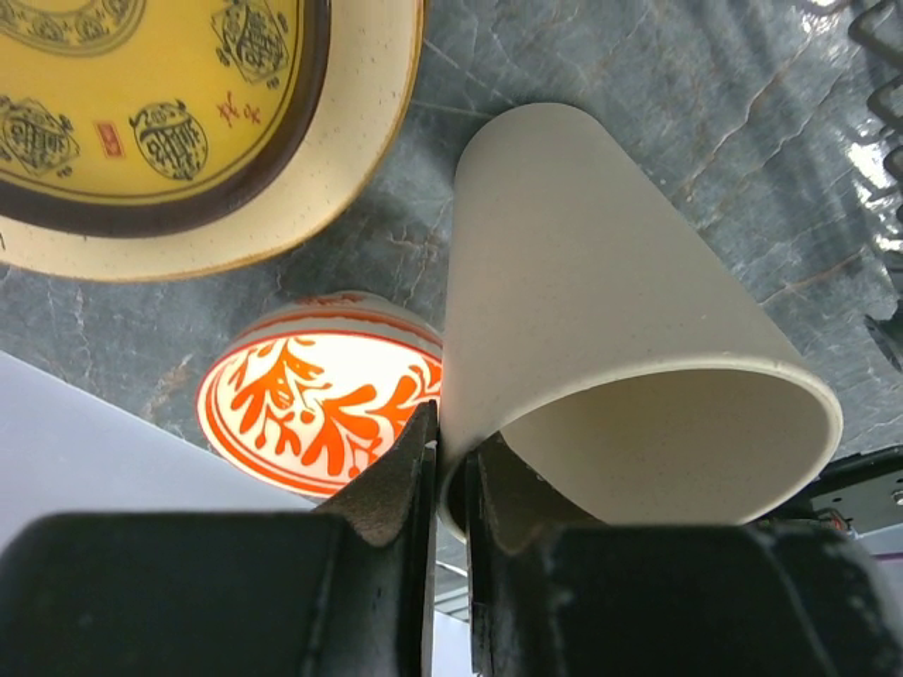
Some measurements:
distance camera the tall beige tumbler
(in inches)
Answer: Roughly 3.5 inches.
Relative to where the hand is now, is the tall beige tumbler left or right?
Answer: Right.
